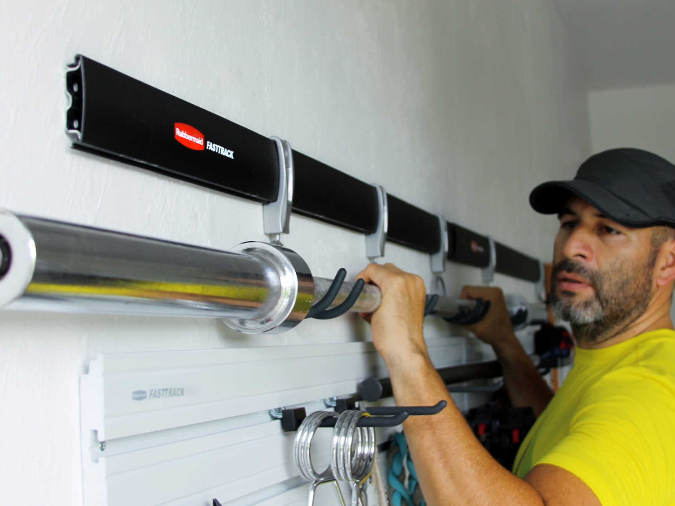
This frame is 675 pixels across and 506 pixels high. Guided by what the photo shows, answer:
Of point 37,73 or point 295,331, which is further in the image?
point 295,331

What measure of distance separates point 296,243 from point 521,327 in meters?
1.05

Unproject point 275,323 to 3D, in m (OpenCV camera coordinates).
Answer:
(-0.06, 0.07, 0.72)

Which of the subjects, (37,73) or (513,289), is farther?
(513,289)

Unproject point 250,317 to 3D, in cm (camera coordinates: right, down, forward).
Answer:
(-8, 6, 70)

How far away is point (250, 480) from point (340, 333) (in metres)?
0.31

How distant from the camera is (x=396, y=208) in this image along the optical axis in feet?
3.83

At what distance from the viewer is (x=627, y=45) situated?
3332 mm

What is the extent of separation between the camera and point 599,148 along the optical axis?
157 inches

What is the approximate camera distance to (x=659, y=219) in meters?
1.37

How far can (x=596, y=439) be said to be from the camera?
38.3 inches

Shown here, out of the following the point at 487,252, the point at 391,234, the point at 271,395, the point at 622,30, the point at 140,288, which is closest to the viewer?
the point at 140,288

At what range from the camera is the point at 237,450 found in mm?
754

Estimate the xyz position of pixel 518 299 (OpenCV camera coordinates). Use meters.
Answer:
(0.43, 0.11, 1.80)

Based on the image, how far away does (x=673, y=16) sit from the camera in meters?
2.97

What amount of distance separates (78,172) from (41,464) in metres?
0.22

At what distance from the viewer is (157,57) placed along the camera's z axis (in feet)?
2.28

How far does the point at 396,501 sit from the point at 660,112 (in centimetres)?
345

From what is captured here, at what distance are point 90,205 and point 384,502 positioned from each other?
0.64 meters

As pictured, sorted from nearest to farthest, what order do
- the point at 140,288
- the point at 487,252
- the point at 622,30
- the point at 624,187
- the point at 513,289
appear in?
the point at 140,288
the point at 624,187
the point at 487,252
the point at 513,289
the point at 622,30

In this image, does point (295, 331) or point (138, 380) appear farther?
point (295, 331)

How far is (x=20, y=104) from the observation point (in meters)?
0.55

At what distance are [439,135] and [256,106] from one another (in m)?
0.70
